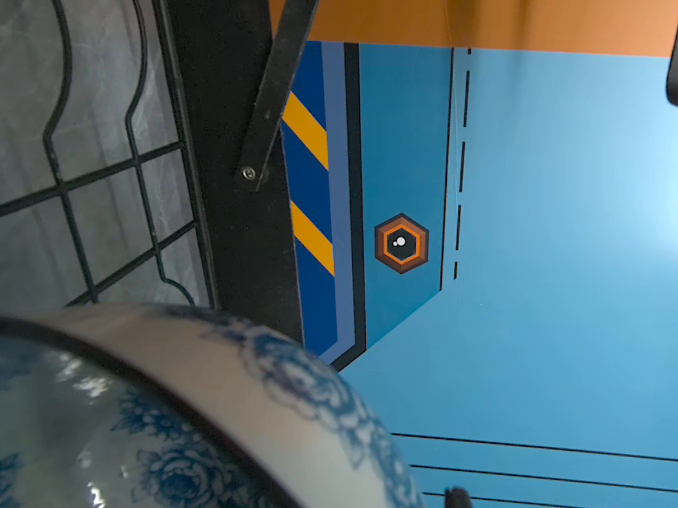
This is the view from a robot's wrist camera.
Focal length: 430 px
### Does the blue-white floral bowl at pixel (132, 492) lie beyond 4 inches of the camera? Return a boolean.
true

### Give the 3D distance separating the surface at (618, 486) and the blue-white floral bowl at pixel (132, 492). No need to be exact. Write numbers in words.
seventeen inches

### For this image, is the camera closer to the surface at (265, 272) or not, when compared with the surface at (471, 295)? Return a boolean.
true

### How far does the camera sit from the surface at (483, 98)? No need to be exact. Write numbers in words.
eleven inches

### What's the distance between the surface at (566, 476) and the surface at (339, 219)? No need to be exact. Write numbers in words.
thirteen inches

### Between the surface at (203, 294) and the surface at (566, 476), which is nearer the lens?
the surface at (203, 294)

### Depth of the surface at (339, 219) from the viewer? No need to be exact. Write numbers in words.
fourteen inches

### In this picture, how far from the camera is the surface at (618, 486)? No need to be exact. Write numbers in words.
fifteen inches

